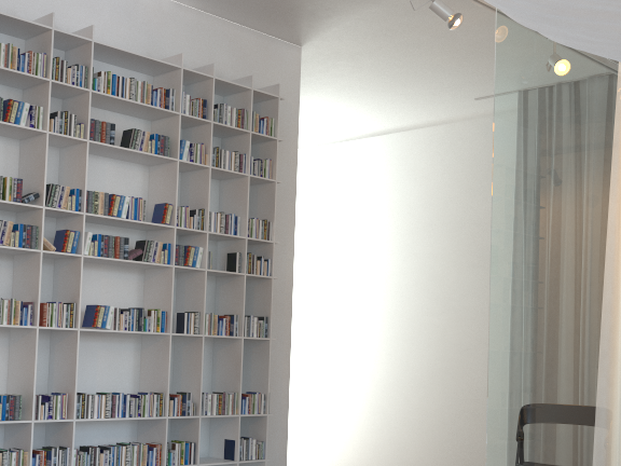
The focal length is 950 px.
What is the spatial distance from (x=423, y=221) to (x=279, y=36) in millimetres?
2311

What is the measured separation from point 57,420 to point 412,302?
3715 millimetres

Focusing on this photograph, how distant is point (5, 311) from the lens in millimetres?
3920

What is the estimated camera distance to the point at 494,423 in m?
2.87

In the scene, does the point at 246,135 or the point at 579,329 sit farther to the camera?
the point at 246,135

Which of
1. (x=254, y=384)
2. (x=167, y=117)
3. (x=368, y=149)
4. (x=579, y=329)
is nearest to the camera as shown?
(x=579, y=329)

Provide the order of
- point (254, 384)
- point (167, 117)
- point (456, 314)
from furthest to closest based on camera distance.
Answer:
point (456, 314)
point (254, 384)
point (167, 117)

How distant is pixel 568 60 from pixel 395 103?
3994 millimetres

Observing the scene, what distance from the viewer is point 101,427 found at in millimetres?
4469

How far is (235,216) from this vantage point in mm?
4914

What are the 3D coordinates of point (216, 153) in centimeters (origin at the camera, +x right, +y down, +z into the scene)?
(-48, -40, 485)

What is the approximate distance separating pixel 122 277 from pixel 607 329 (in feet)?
8.58

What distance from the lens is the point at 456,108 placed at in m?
6.92

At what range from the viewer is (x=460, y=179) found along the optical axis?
708 centimetres

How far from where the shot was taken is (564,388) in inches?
107

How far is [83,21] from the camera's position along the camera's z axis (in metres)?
4.56

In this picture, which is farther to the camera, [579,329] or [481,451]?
[481,451]

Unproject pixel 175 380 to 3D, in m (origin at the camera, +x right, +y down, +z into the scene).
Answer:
(-0.69, 0.75, 4.78)

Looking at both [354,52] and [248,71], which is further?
[354,52]

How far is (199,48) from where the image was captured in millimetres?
5082

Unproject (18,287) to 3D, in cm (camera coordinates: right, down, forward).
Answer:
(-128, 24, 414)

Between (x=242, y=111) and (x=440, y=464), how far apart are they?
129 inches

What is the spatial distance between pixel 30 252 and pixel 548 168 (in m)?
2.30
